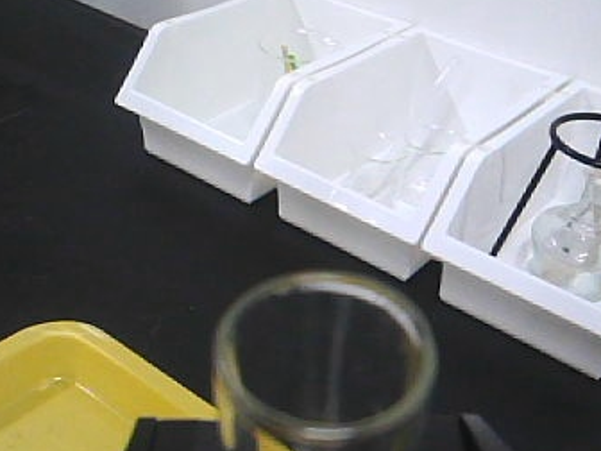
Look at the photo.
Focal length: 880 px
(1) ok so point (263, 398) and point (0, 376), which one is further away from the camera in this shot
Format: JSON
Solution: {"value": "point (0, 376)"}
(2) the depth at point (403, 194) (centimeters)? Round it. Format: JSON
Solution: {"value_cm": 79}
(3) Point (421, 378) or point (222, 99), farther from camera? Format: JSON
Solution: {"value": "point (222, 99)"}
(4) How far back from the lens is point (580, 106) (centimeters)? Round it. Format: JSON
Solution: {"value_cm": 74}
